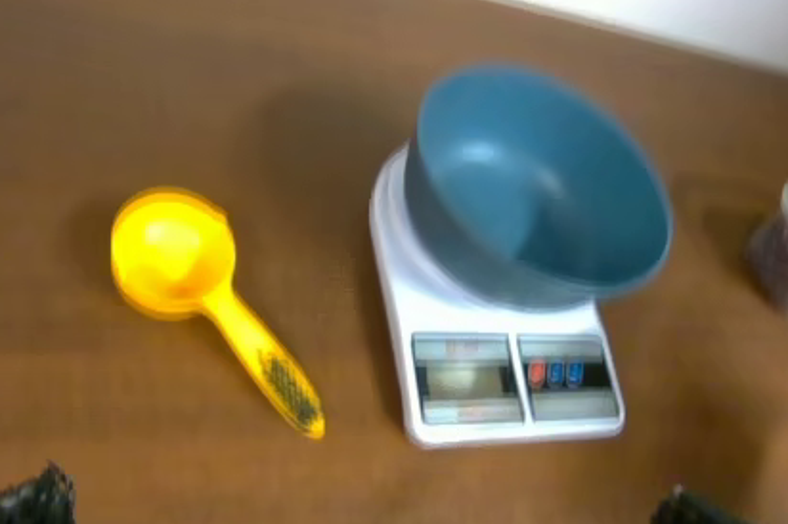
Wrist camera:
Which image half, right or left, should the arm drop a lid in so it shares a side with the scoop at (173,240)?
=> Left
Answer false or true: in the wrist camera view, the gripper is to the left of the scoop at (173,240).
=> False
